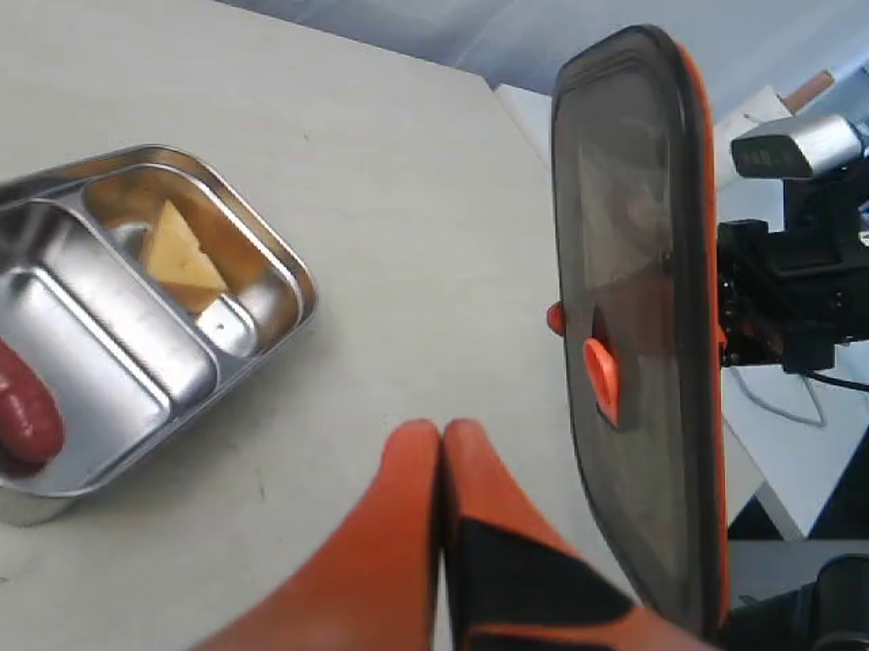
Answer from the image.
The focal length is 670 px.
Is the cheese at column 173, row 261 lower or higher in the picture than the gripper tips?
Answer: higher
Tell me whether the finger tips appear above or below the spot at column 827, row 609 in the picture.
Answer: above
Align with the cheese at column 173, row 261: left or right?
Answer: left
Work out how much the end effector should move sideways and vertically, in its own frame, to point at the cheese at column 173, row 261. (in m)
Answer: left 0.163, then down 0.055
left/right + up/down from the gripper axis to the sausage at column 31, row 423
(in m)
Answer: left 0.196, then down 0.101
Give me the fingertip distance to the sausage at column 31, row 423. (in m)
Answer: 0.287
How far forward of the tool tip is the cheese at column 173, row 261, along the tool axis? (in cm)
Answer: 29.8
